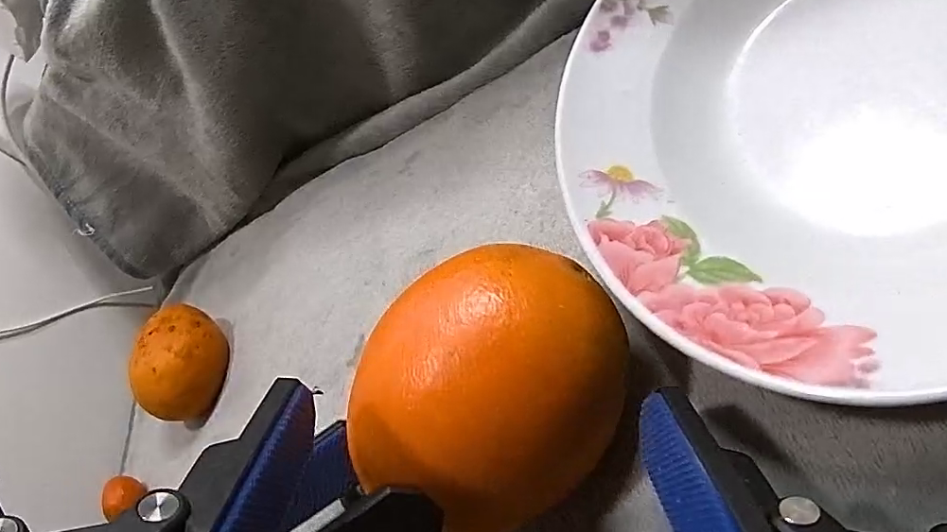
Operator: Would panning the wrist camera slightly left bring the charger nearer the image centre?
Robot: yes
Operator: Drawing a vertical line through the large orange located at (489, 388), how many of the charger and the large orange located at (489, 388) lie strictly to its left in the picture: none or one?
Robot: one
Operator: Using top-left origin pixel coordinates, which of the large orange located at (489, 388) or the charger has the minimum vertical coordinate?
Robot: the charger
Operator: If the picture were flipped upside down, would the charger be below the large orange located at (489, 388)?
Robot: yes
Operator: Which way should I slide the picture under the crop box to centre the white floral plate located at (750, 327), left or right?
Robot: left
